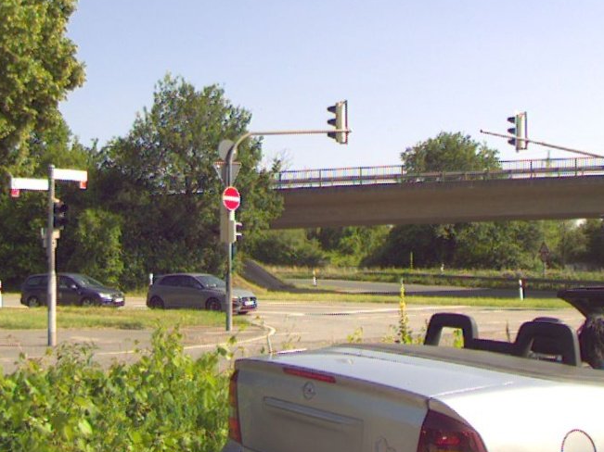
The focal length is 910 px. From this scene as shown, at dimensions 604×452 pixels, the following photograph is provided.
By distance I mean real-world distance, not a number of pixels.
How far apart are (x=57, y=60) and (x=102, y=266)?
26.6m

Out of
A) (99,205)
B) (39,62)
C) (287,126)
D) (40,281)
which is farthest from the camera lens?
(99,205)

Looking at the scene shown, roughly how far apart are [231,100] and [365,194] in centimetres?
1174

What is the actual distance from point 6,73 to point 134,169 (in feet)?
99.7

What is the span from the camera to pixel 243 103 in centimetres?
5278

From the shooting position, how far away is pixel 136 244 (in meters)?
49.6

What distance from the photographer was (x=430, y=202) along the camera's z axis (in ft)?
196

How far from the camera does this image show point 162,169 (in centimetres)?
4833

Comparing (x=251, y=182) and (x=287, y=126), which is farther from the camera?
(x=251, y=182)

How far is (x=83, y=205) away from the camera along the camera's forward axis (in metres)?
47.3

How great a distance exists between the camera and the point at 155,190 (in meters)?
54.6

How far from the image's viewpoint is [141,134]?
162ft

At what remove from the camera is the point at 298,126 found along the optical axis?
85.8ft

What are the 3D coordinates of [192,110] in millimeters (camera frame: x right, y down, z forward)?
(-6048, -6030, 49249)

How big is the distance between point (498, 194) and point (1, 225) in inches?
1206

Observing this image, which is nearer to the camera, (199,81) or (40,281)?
(40,281)

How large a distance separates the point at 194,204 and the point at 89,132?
27.8ft

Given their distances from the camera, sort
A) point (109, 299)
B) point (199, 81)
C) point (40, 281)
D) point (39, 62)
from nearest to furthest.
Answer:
point (40, 281) → point (39, 62) → point (109, 299) → point (199, 81)

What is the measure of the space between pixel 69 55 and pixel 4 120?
8.49ft

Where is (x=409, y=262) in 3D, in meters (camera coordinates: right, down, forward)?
(8.87, 3.00, 79.85)

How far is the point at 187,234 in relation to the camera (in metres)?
53.9

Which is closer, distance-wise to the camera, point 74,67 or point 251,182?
point 74,67

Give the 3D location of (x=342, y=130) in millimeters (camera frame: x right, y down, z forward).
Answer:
(1099, -2695, 27267)
